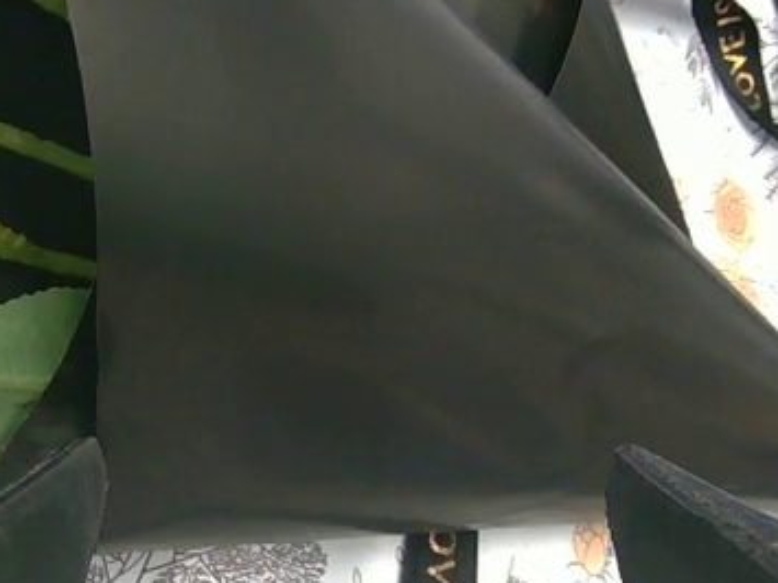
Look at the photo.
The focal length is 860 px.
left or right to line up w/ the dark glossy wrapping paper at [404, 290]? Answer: The lateral correction needed for the dark glossy wrapping paper at [404, 290] is to the right.
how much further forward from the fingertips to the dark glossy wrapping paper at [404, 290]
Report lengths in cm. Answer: The axial distance from the jaws to the dark glossy wrapping paper at [404, 290] is 4.0 cm.
